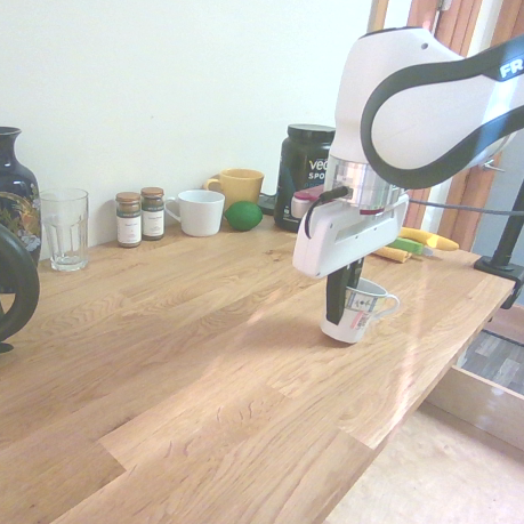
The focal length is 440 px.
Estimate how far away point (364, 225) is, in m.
0.544
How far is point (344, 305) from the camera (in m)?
0.593
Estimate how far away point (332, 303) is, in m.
0.599
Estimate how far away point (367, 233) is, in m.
0.549
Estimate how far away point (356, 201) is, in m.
0.503
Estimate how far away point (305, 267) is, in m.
0.506
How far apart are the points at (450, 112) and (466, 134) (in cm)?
2.0
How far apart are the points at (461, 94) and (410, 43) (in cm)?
13.4
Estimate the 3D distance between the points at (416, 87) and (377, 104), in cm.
3.2
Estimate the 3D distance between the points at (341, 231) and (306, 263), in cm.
5.7
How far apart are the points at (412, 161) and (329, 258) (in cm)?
16.5
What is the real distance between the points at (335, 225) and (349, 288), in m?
0.134
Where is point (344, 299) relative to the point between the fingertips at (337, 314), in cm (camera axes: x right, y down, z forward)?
0.1, -2.3, -2.7
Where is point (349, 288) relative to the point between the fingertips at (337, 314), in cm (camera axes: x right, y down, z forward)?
0.9, -3.8, -2.5
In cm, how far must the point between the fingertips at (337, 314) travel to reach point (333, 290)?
4.6
